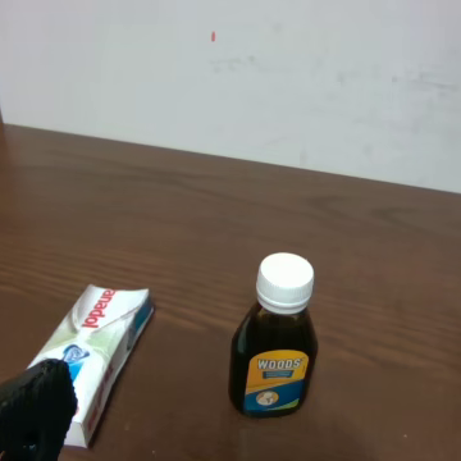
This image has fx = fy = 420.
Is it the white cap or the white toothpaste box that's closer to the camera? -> The closer one is the white cap.
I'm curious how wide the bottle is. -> I'd say 4.6 cm.
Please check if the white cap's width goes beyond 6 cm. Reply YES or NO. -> NO
